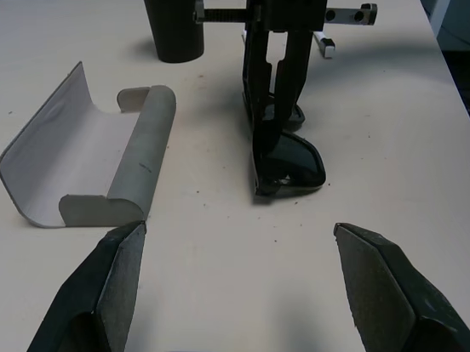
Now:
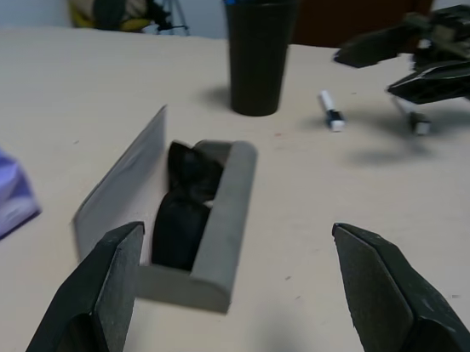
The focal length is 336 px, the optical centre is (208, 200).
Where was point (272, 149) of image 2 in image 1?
[193, 90]
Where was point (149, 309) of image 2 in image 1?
[82, 232]
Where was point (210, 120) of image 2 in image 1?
[139, 72]
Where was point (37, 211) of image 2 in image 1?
out of view
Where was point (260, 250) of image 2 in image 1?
[176, 174]
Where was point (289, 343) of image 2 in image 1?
[194, 237]
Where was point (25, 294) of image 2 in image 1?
out of view
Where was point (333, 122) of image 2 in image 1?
hidden
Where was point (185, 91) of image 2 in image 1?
[115, 48]
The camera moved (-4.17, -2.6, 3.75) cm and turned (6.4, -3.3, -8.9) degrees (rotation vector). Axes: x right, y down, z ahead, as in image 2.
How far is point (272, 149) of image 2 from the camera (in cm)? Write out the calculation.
In image 1: (193, 90)
Lens distortion: small
Without the rotation = (193, 90) rotated by (-6.4, 3.3, 8.9) degrees = (226, 131)
Parallax in x = 226 − 272 = -46 px
Pixels from centre = 226 − 208 = 18 px
Depth = (focal length × move right − pixels from centre × move ahead) ÷ parallax = (336 × (-4.17) − 18 × 3.75) ÷ (-46) = (-1401.12 − 67.5) ÷ (-46) = -1468.62 ÷ (-46) = 31.9 cm
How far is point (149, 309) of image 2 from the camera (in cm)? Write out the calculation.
In image 1: (82, 232)
Lens distortion: small
Without the rotation = (82, 232) rotated by (-6.4, 3.3, 8.9) degrees = (96, 251)
Parallax in y = 251 − 309 = -58 px
Pixels from centre = 251 − 200 = 51 px
Depth = (focal length × move down − pixels from centre × move ahead) ÷ parallax = (336 × (-2.6) − 51 × 3.75) ÷ (-58) = (-873.6 − 191.25) ÷ (-58) = -1064.85 ÷ (-58) = 18.4 cm
